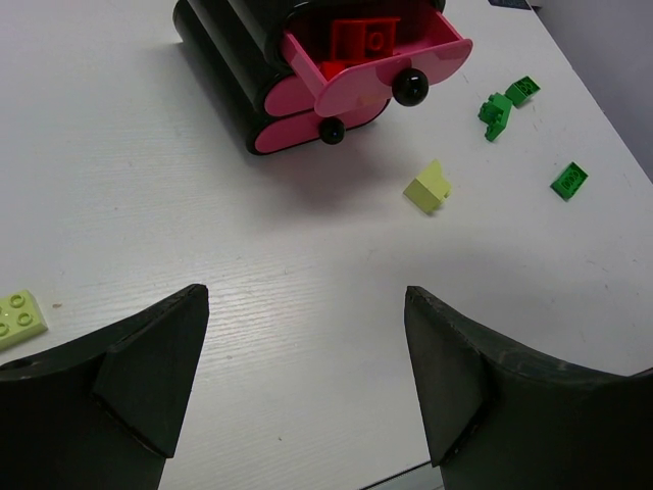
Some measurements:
[request] If the green brick at x=567, y=184 were pulled directly toward the pale yellow lego at x=430, y=189, would it move to the right or left in the image?
a) right b) left
[reply] b) left
[request] To nest the pale yellow lego at x=430, y=189 onto the green brick at x=567, y=184, which horizontal direction must the pale yellow lego at x=430, y=189 move as the camera sees it: right or left?
a) left b) right
[reply] b) right
